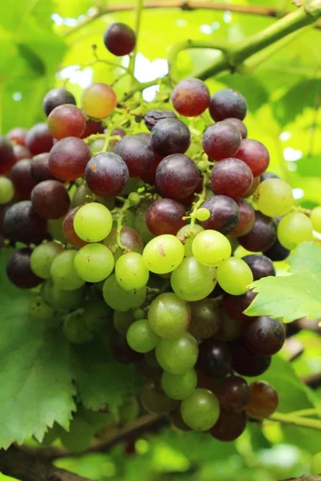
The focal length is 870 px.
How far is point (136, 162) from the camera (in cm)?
35.7
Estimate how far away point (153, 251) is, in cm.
33.7
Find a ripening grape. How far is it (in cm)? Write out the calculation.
Location: (274, 197)
Edges: (258, 187), (290, 208)
Span in the image = √((290 - 258)² + (208 - 187)²) = 38 px
Real span ≈ 1.7 cm
Depth = focal length × real span / span in the image = 870 × 1.7 / 38 = 38.9 cm
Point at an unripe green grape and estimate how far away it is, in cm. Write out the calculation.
Location: (201, 410)
Edges: (196, 430), (205, 389)
Span in the image = √((205 - 196)² + (430 - 389)²) = 42 px
Real span ≈ 1.8 cm
Depth = focal length × real span / span in the image = 870 × 1.8 / 42 = 37.3 cm
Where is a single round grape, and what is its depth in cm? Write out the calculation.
Location: (193, 280)
Edges: (171, 281), (215, 278)
Span in the image = √((215 - 171)² + (281 - 278)²) = 44 px
Real span ≈ 1.8 cm
Depth = focal length × real span / span in the image = 870 × 1.8 / 44 = 35.6 cm
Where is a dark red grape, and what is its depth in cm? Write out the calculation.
Location: (69, 159)
Edges: (58, 178), (79, 139)
Span in the image = √((79 - 58)² + (178 - 139)²) = 44 px
Real span ≈ 1.9 cm
Depth = focal length × real span / span in the image = 870 × 1.9 / 44 = 37.6 cm
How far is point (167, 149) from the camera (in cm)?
35.9
